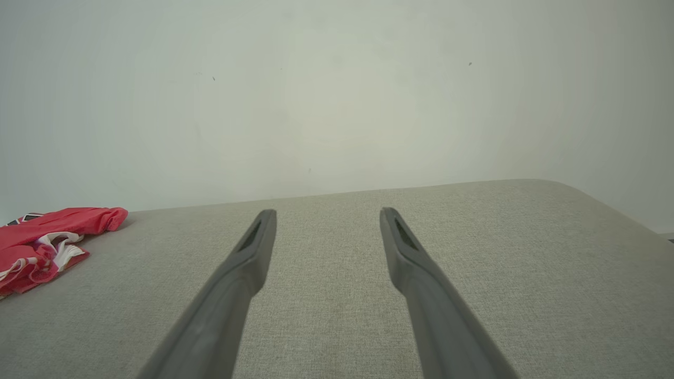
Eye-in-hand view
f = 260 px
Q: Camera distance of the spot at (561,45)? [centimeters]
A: 50.4 centimeters.
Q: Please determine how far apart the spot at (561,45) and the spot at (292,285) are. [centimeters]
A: 69.1 centimeters.
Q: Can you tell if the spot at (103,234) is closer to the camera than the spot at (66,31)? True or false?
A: True.
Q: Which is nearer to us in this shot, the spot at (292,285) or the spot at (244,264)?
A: The spot at (244,264).
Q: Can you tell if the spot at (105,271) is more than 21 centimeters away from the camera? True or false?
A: True.
